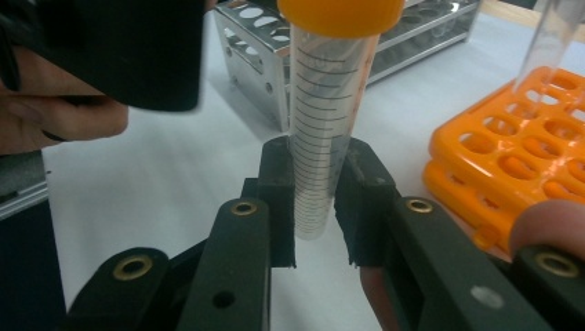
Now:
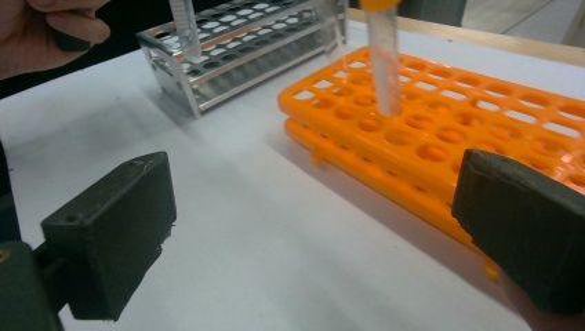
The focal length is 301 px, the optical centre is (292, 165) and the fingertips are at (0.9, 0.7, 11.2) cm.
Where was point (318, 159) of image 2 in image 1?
[486, 243]
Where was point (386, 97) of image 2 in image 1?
out of view
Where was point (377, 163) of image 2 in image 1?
out of view
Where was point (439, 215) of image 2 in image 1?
out of view
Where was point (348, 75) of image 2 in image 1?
[524, 110]
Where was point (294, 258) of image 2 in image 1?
out of view
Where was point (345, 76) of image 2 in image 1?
[520, 111]
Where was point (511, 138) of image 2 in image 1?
out of view
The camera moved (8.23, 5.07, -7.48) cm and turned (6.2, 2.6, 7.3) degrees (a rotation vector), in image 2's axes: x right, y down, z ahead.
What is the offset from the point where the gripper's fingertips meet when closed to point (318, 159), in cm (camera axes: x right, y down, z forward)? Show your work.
Same point in image 1: (486, 243)
Lens distortion: small
With the camera's turn undone = (486, 243) rotated by (-6.2, -2.6, -7.3) degrees = (483, 251)
Parallax in x = 483 − 318 = 165 px
Pixels from centre = 483 − 292 = 191 px
Depth = (focal length × move right − pixels from centre × move ahead) / parallax = (301 × 8.23 − 191 × (-7.48)) / 165 = (2477.23 − (-1428.68)) / 165 = 3905.91 / 165 = 23.7 cm
Right of the camera = (x − centre x) × depth / focal length = (318 − 292) × 23.7 / 301 = 2.0 cm
Down from the camera = (y − centre y) × depth / focal length = (159 − 165) × 23.7 / 301 = -0.5 cm
From the fingertips = (right, down, depth) − fingertips = (2.0, -0.5, 23.7) − (0.9, 0.7, 11.2) = (1.1, -1.2, 12.5) cm
Would the fingertips close on that exact spot? no
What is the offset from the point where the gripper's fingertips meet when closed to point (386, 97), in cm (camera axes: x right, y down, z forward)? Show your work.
Same point in image 1: out of view, so can't triangulate
Depth by eye ≈ 20.0 cm
Right of the camera = (x − centre x) × depth / focal length = (386 − 292) × 20.0 / 301 = 6.2 cm
Down from the camera = (y − centre y) × depth / focal length = (97 − 165) × 20.0 / 301 = -4.5 cm
From the fingertips = (right, down, depth) − fingertips = (6.2, -4.5, 20.0) − (0.9, 0.7, 11.2) = (5.3, -5.2, 8.8) cm
Would the fingertips close on that exact spot? no
